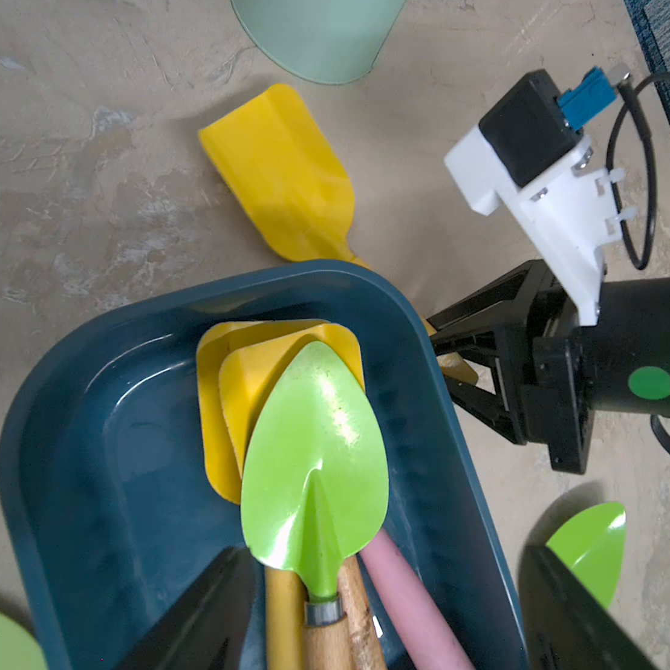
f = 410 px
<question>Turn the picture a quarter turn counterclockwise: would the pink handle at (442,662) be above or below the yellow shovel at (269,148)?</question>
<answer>above</answer>
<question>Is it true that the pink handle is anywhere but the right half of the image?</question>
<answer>no</answer>
